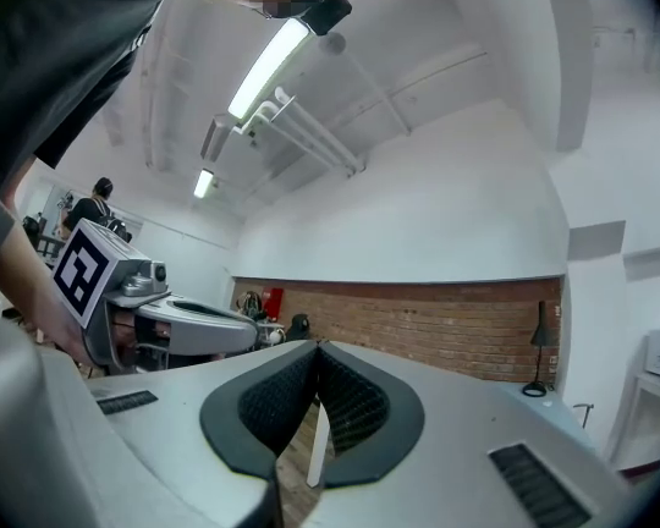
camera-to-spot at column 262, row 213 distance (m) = 3.6
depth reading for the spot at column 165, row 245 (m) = 2.9
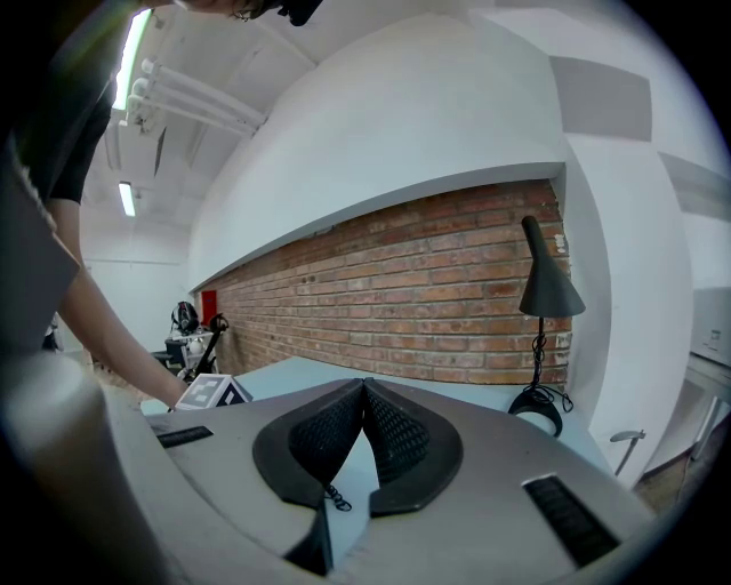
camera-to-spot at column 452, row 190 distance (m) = 0.5
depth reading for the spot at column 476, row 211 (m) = 0.5
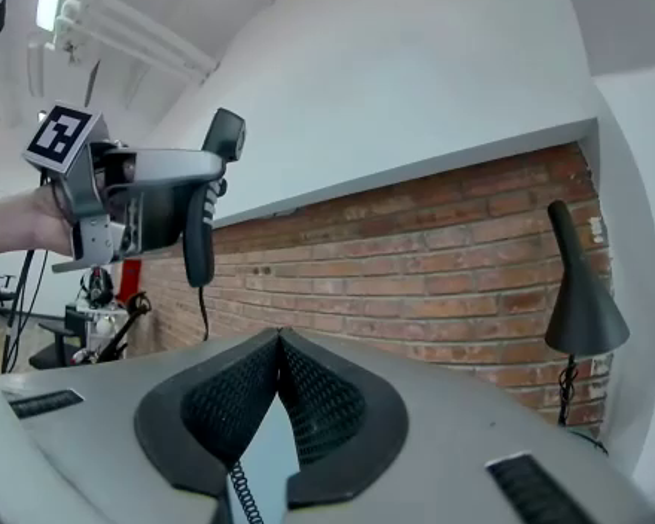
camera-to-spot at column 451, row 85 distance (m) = 0.4
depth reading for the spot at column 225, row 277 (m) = 1.0
